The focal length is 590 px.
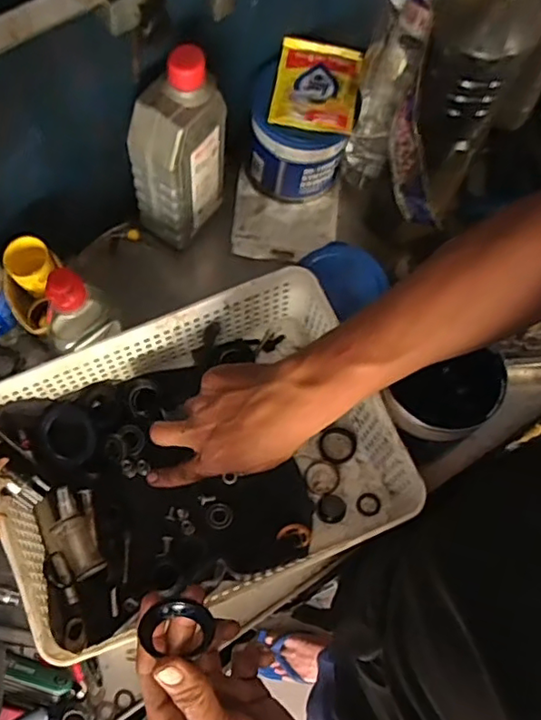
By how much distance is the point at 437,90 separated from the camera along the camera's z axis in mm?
516

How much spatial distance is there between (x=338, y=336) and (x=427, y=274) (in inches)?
2.84

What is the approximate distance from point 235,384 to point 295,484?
0.461 ft

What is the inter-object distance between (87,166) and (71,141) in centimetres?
3.2

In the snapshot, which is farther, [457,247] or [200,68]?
[200,68]

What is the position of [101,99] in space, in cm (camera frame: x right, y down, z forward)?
(-15.0, -21.9, 53.5)

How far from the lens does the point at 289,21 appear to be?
626 mm

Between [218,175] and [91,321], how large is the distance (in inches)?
7.85

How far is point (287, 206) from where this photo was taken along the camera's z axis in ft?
2.234

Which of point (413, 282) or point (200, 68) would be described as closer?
point (413, 282)

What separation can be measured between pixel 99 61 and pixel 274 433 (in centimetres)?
33.8

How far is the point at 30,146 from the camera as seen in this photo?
51.5 centimetres

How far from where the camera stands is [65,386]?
1.762 ft

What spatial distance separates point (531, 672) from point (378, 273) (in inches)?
16.88

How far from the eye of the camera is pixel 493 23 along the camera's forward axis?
0.481 m

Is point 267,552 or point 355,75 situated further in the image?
point 355,75

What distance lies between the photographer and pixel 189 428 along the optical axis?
1.582 feet

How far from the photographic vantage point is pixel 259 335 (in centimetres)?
61.0

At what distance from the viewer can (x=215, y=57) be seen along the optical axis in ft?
1.920

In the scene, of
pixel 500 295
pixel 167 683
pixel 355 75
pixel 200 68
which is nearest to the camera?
pixel 167 683

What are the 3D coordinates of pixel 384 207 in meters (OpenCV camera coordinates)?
(0.116, -0.156, 0.684)

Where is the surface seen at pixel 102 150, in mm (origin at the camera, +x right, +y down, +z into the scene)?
(-158, -187, 561)

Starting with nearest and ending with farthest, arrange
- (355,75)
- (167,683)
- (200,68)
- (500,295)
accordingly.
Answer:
(167,683)
(500,295)
(200,68)
(355,75)
